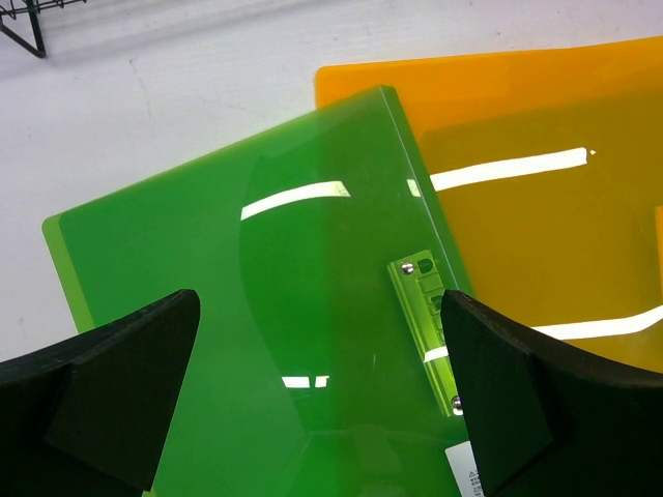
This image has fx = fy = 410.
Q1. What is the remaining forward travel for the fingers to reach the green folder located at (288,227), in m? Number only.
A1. 0.093

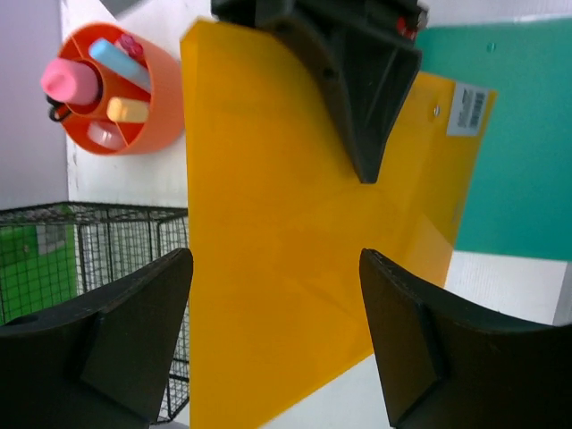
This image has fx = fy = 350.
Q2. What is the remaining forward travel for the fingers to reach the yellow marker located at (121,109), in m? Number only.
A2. 0.221

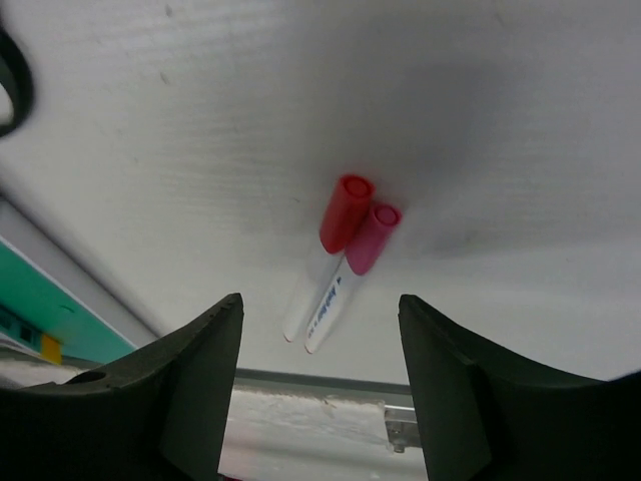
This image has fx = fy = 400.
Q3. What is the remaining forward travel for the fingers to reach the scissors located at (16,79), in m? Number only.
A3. 0.033

